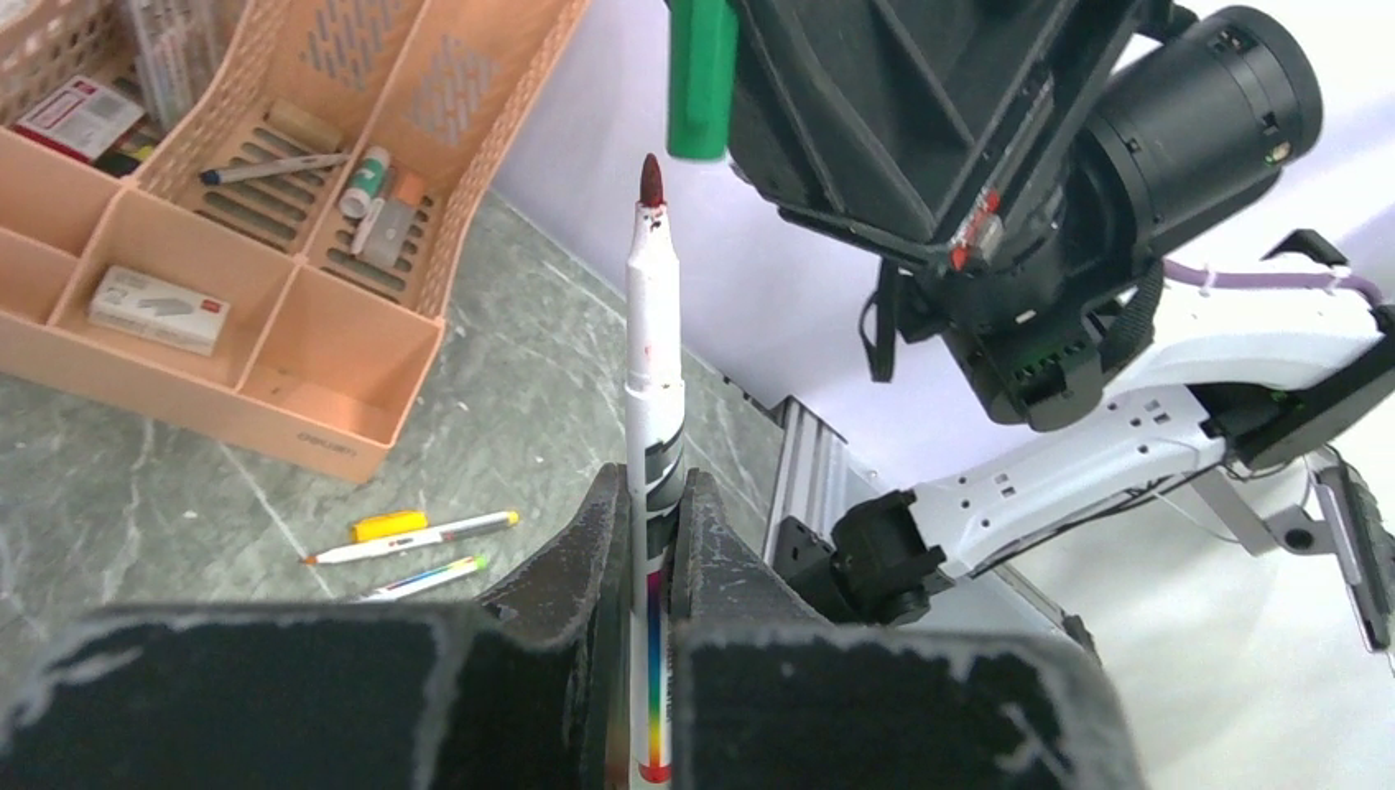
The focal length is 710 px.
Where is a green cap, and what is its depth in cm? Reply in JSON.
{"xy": [690, 144], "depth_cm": 12.2}
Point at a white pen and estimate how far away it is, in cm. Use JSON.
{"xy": [495, 522], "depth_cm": 46.4}
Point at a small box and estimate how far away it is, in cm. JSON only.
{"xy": [147, 308], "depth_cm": 36.1}
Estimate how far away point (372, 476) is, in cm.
43.5
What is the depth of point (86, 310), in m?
0.351
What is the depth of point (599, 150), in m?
0.719
